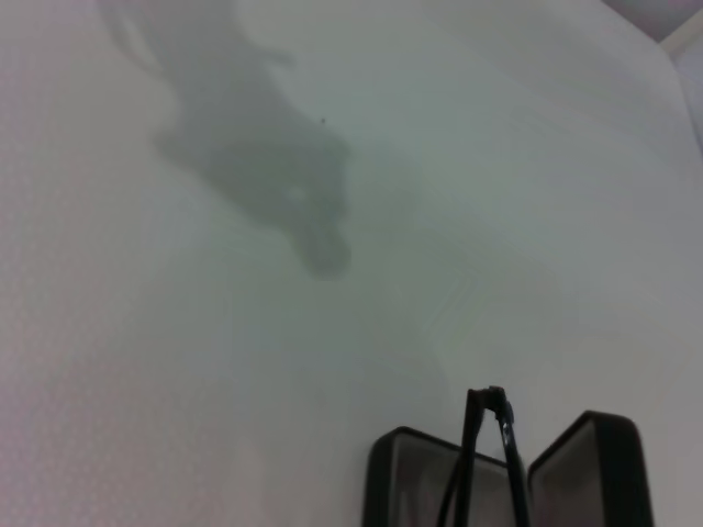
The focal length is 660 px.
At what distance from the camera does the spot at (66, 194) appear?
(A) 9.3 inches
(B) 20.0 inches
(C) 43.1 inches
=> A
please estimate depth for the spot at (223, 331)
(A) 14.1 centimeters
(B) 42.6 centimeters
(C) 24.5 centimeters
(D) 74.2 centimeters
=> C
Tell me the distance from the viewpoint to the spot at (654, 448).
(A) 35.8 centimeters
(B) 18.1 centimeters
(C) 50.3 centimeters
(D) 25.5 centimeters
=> A
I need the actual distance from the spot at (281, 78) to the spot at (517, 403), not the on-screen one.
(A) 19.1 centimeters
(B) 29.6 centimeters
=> A
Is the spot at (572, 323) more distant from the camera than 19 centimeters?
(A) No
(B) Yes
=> B
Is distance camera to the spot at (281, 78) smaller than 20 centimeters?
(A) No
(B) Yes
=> A
